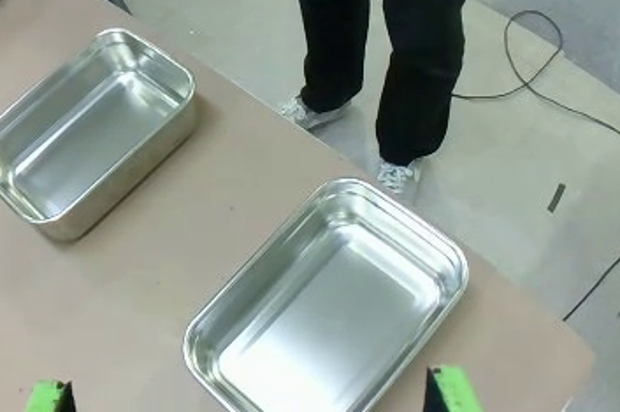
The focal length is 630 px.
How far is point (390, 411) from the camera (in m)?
0.428
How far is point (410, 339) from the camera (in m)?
0.447
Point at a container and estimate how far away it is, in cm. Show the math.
Position in the image: (97, 125)
Edges: (9, 206), (168, 58)
Apparent span = sqrt((168 - 9)^2 + (206 - 58)^2) = 217 px
Actual span ≈ 19.0 cm
Distance from the camera = focal length * actual span / apparent span = 630 * 19.0 / 217 = 55.2 cm
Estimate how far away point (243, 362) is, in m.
0.462
